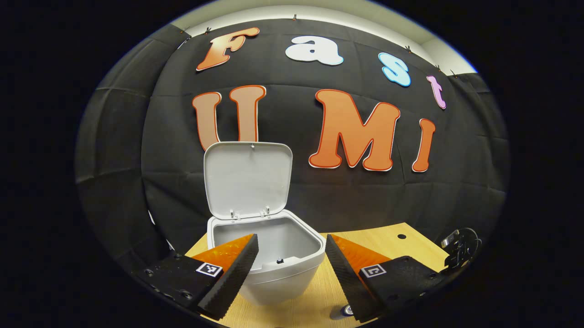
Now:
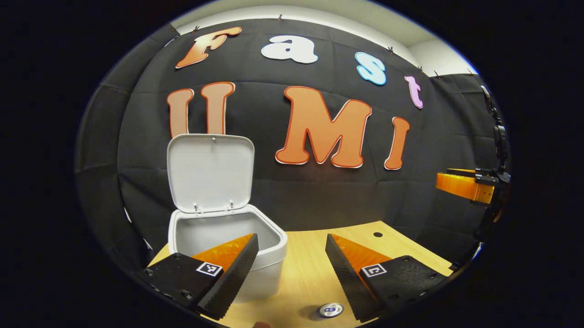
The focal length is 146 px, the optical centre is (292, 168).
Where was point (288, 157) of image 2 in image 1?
[321, 161]
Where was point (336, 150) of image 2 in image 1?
[367, 153]
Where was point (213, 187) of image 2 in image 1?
[251, 193]
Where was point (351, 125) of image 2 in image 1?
[381, 129]
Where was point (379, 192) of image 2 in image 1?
[406, 194]
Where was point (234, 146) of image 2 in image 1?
[272, 154]
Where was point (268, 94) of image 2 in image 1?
[299, 98]
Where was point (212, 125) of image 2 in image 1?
[244, 129]
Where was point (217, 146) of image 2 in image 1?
[256, 154]
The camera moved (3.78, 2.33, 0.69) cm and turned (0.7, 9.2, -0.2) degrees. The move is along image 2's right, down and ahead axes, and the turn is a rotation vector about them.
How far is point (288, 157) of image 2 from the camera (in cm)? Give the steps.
Same point in image 1: (321, 161)
Lens distortion: small
With the camera's turn undone = (321, 161) rotated by (-0.7, -9.2, 0.2) degrees = (297, 163)
Disparity in x = 297 − 288 = 9 px, too small to triangulate
Depth by eye ≈ 53.2 cm
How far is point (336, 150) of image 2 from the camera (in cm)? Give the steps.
Same point in image 1: (367, 153)
Lens distortion: too large to triangulate
Depth by eye ≈ 55.8 cm
